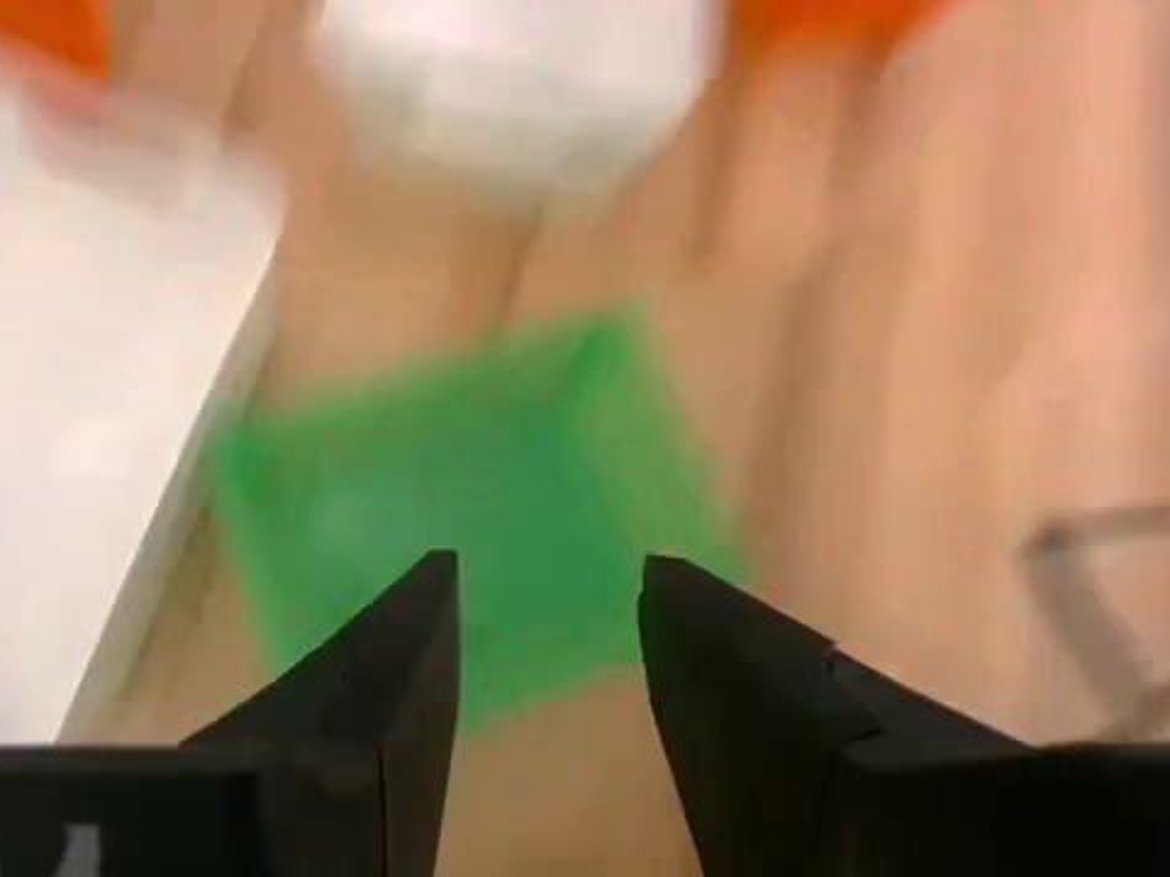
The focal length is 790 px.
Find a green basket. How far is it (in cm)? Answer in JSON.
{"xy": [515, 459], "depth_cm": 31.8}
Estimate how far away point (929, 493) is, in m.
0.344
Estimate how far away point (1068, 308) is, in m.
0.375
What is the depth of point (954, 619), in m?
0.333
